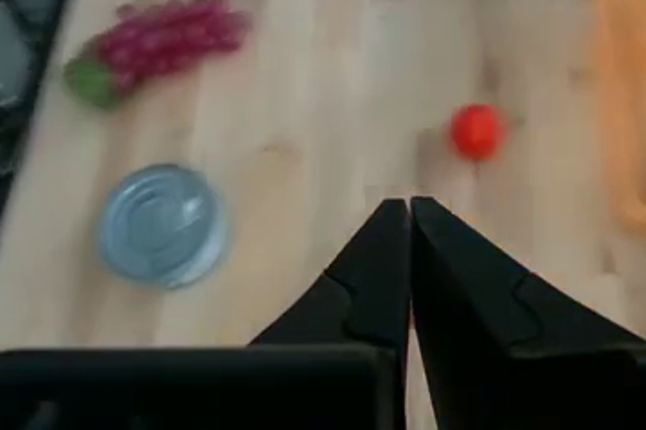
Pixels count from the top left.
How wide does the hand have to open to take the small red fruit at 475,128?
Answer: 1.4 in
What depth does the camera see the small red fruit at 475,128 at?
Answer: 15.9 in
